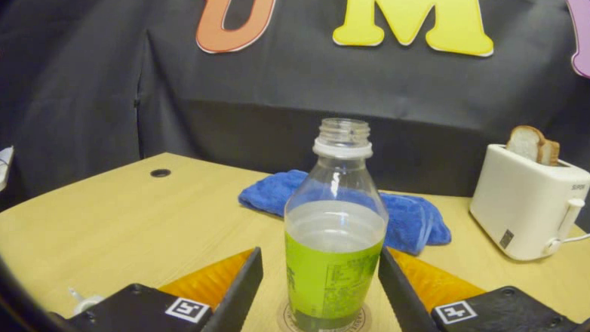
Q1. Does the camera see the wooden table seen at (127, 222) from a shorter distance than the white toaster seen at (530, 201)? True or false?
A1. false

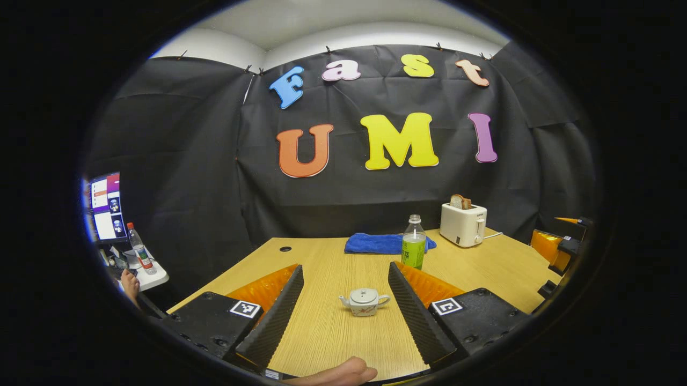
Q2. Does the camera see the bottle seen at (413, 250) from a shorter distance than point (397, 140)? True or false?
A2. true

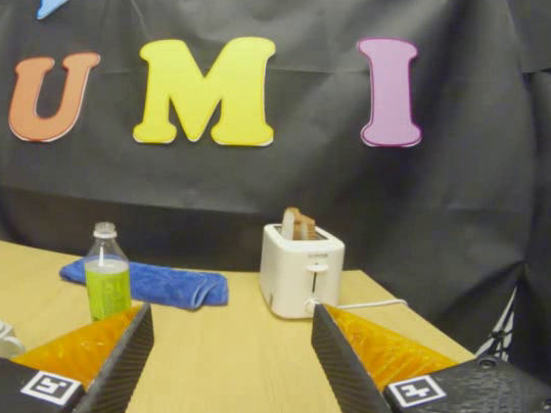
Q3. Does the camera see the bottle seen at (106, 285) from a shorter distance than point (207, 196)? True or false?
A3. true

